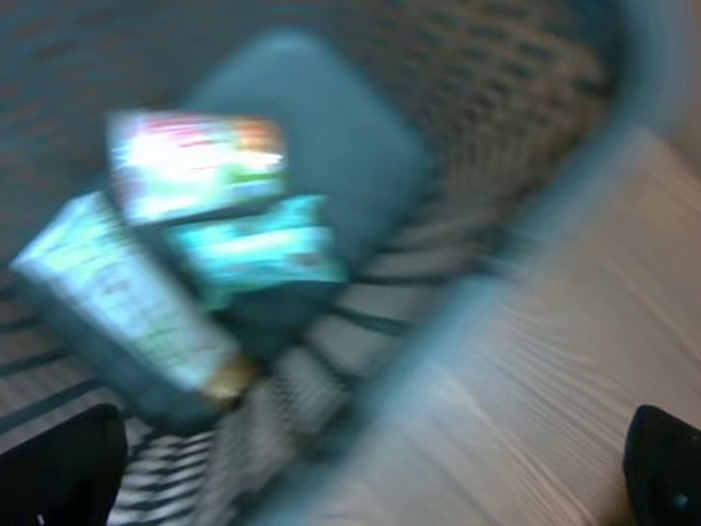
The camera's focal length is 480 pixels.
The camera's distance to pixel [279, 493] comes out to 19.7 centimetres.
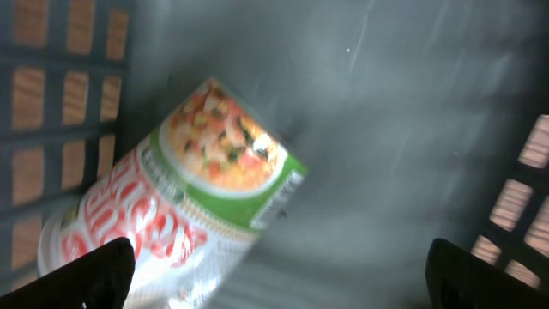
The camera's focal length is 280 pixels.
The camera's distance to pixel [297, 120] comes out to 18.2 centimetres.
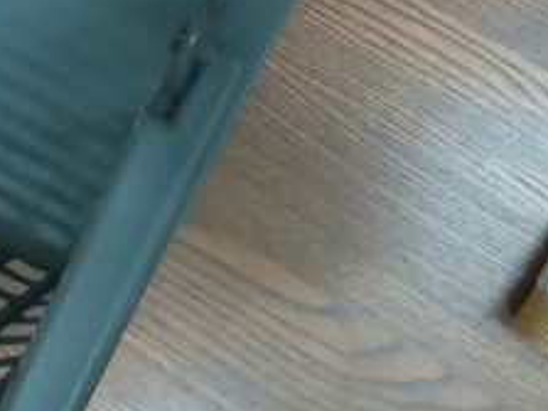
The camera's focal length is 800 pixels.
The camera's distance to pixel [79, 215] comes out to 44.5 centimetres.
